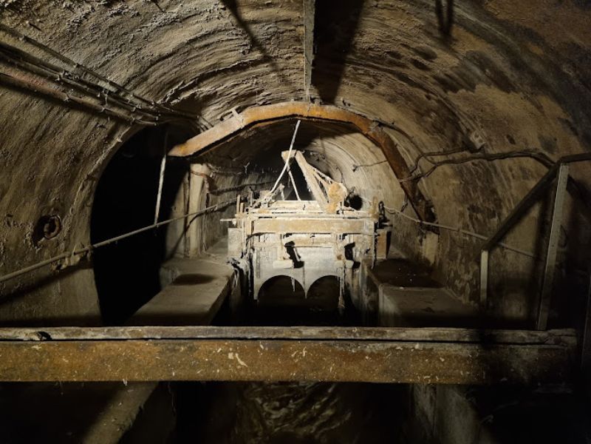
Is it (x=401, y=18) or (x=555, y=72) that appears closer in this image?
(x=555, y=72)

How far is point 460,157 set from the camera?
186 inches

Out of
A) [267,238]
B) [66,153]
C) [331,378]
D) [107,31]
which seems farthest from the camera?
[267,238]

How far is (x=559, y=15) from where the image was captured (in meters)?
2.00

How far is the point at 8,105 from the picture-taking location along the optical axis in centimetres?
271

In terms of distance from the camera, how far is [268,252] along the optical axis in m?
8.26

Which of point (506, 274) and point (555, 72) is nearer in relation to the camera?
point (555, 72)

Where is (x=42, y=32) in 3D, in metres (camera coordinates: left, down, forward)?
(1.88, -1.41, 2.53)

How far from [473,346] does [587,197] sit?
1840mm

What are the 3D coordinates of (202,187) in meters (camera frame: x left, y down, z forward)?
(2.38, -0.88, 8.69)

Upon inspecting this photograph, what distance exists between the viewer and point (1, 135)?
9.23 feet

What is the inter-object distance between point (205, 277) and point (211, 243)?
331 cm

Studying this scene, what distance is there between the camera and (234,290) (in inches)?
301

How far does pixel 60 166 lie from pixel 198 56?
2.01m

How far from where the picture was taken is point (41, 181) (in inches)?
140

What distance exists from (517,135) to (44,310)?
5402 mm

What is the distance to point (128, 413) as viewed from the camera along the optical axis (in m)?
3.14

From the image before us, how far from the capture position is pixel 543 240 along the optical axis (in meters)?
3.60

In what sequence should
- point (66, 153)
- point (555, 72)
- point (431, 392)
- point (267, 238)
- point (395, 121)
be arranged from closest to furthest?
point (555, 72), point (66, 153), point (431, 392), point (395, 121), point (267, 238)

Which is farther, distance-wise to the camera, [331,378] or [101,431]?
[101,431]

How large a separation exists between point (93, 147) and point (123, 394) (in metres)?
2.83

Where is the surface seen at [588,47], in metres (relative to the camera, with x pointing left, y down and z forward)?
(-1.75, -1.04, 2.04)

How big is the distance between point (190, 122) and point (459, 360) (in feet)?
18.9
